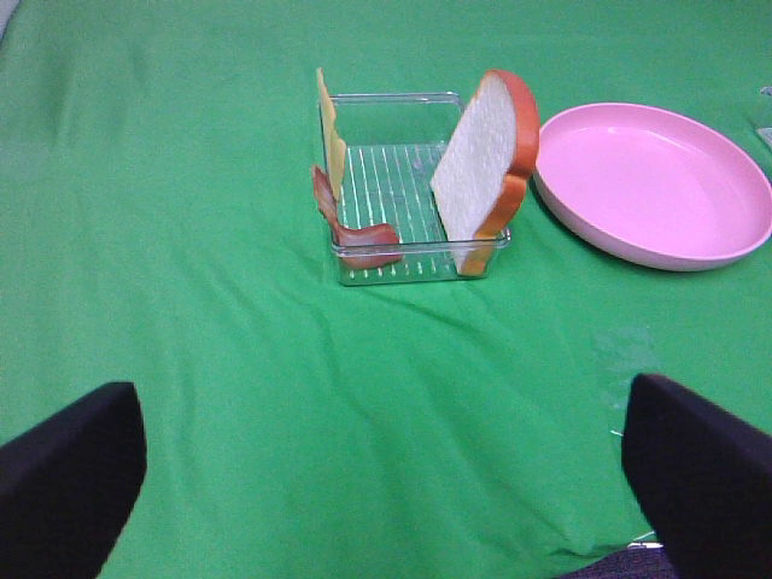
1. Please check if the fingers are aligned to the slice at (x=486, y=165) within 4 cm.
no
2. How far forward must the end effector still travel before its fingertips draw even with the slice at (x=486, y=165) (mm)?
roughly 326 mm
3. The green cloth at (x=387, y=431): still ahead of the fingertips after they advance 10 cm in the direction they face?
yes
